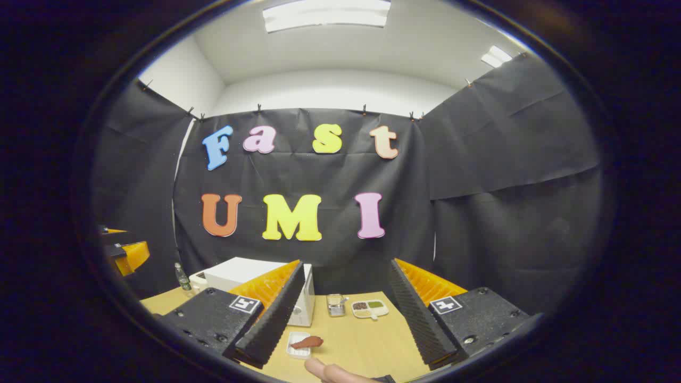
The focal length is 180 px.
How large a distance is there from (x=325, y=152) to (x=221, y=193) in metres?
0.728

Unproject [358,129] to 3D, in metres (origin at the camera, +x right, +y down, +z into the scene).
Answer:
(0.114, -0.517, 1.097)

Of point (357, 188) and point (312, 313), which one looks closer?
point (312, 313)

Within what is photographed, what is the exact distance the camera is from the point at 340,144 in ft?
3.473

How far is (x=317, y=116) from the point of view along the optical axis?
1.094 metres

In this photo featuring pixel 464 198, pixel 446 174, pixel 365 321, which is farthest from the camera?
pixel 446 174

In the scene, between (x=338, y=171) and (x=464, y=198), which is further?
(x=338, y=171)

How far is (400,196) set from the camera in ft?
3.317

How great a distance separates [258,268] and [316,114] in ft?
3.785

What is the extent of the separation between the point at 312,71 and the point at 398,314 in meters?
2.605

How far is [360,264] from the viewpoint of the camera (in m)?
0.922

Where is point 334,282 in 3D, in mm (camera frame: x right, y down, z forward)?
(-45, 590, 891)

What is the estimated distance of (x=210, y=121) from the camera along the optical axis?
84.9 cm

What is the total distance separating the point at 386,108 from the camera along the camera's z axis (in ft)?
3.849

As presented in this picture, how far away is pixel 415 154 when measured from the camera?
105.9cm

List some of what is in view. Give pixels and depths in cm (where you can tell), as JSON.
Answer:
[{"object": "small metal container", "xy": [335, 305], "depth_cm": 59.9}, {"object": "small white tray", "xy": [301, 353]}, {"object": "white microwave oven", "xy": [239, 276], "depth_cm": 48.6}, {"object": "bottle", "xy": [182, 276]}]

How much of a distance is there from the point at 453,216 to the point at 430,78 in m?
2.256

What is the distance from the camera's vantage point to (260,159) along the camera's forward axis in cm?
98.4
